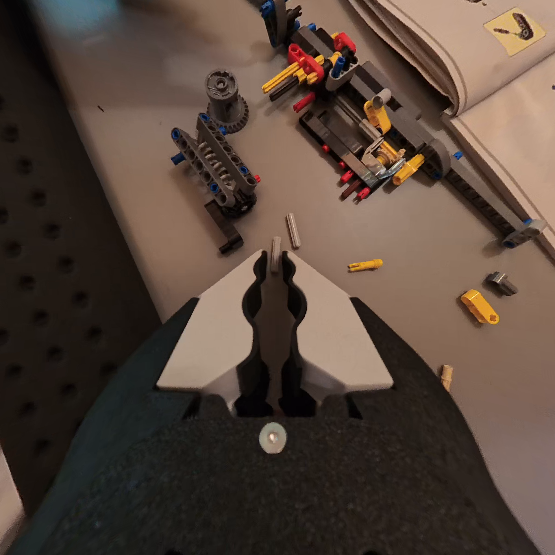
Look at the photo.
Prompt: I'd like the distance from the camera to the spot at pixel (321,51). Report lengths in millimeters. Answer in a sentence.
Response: The z-distance from the camera to the spot at pixel (321,51) is 159 mm.

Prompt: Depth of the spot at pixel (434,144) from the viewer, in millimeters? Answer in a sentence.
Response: The estimated depth of the spot at pixel (434,144) from the camera is 146 mm.

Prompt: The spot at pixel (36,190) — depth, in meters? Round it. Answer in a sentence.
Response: Relative to the camera, the spot at pixel (36,190) sits at a depth of 0.13 m.

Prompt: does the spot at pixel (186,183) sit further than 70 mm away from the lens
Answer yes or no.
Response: Yes.

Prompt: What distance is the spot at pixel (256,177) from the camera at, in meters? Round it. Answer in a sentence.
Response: Measured from the camera, the spot at pixel (256,177) is 0.15 m away.

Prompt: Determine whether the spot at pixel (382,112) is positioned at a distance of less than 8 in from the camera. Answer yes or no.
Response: Yes.

